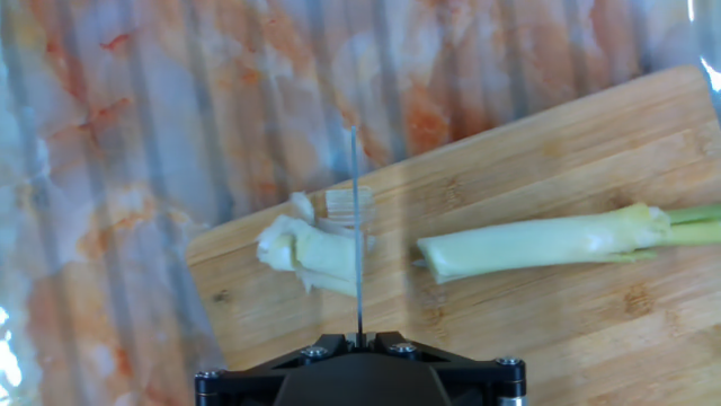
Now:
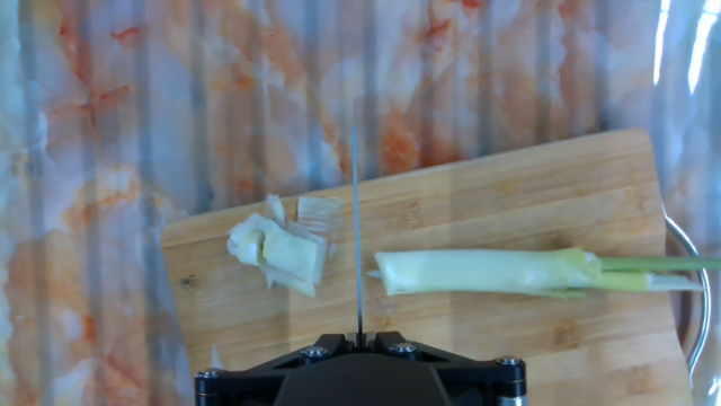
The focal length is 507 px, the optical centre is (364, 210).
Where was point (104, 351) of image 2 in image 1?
[141, 383]
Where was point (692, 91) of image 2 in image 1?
out of view
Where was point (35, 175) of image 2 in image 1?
[42, 206]
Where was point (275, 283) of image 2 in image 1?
[314, 287]
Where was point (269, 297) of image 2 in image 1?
[309, 302]
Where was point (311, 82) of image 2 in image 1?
[322, 66]
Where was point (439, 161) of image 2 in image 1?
[473, 132]
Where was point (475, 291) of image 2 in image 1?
[532, 267]
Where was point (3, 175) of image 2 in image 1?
[9, 211]
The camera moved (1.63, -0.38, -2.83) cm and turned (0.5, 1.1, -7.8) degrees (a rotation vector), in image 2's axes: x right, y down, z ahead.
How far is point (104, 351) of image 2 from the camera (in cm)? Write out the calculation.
In image 1: (141, 383)
Lens distortion: small
Without the rotation = (141, 383) rotated by (-0.5, -1.1, 7.8) degrees = (107, 357)
Disparity in y = 357 - 351 = 6 px, too small to triangulate
Depth by eye: about 37.1 cm
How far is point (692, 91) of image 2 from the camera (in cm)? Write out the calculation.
In image 1: out of view, so can't triangulate
Depth by eye: about 35.0 cm
